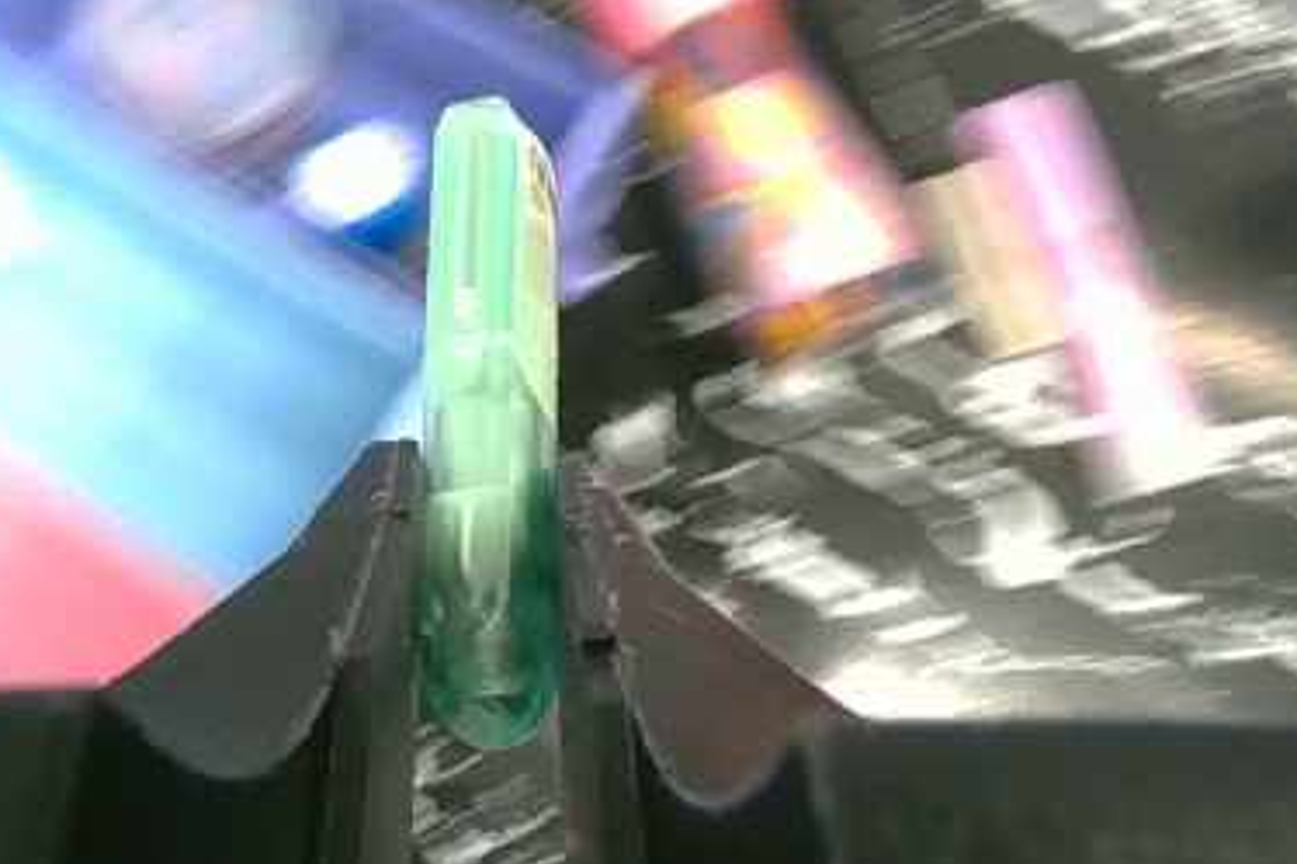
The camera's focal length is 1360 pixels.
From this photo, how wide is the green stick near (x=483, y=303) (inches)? Approx. 0.5 inches.
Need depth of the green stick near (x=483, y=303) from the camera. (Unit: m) Approx. 0.146 meters.
